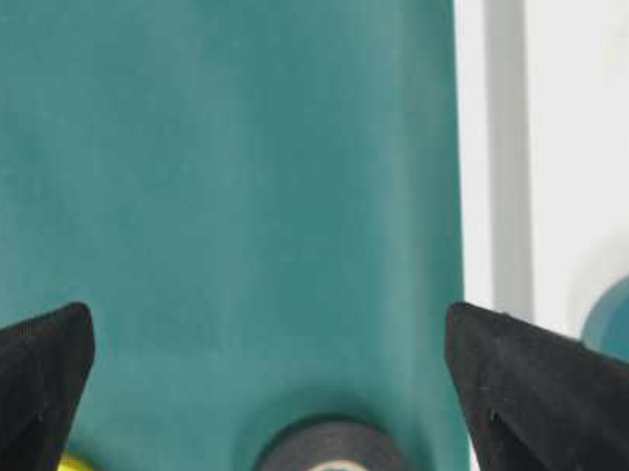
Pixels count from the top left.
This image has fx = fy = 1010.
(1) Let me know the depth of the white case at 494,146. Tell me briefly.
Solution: Close to 38.4 cm.
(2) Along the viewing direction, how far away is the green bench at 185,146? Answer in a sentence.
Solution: I'd estimate 38.6 cm.
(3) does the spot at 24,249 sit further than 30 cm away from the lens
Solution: yep
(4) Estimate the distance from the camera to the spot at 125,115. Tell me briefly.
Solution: About 38.2 cm from the camera.
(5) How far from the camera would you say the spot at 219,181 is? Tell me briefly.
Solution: Approximately 38.8 cm.
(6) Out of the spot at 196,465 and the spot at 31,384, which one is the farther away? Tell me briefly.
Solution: The spot at 196,465, by depth.
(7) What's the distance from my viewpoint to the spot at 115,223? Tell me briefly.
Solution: About 38.1 cm.
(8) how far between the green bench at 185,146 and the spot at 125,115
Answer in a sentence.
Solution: They're about 2.5 cm apart.
